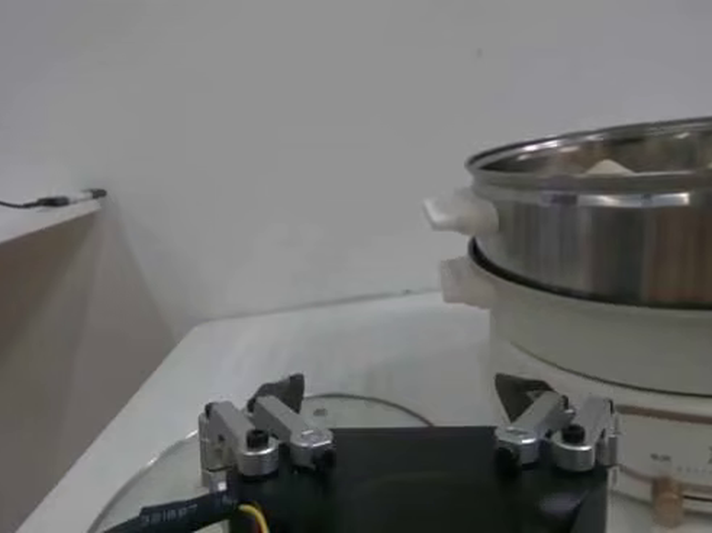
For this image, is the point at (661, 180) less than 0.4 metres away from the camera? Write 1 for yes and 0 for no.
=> 1
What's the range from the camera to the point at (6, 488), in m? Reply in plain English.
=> The camera is separated from the point at (6, 488) by 0.859 metres.
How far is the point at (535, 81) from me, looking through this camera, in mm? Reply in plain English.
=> Relative to the camera, the point at (535, 81) sits at a depth of 622 millimetres.
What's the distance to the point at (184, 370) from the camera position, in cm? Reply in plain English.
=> The range from the camera to the point at (184, 370) is 60.4 centimetres.
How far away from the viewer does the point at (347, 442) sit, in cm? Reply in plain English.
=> The point at (347, 442) lies at roughly 16.8 centimetres from the camera.
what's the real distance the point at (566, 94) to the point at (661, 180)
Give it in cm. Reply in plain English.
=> Measured point to point, the point at (566, 94) and the point at (661, 180) are 45.7 centimetres apart.
